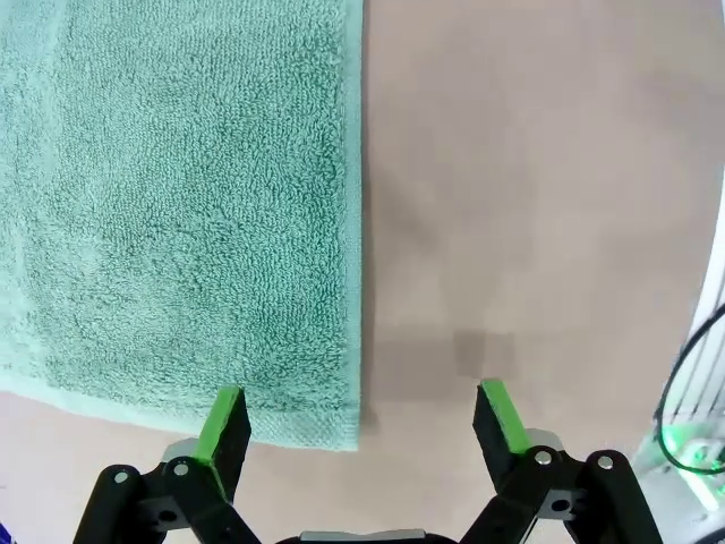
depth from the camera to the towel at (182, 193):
13.7 centimetres.
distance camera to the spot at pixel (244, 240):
14.3 centimetres.
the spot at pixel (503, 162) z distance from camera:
12.6 centimetres.
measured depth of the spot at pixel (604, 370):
15.0 centimetres.
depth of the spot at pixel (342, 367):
15.8 centimetres.
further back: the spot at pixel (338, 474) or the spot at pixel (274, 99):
The spot at pixel (338, 474).
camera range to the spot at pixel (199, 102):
12.6 centimetres.
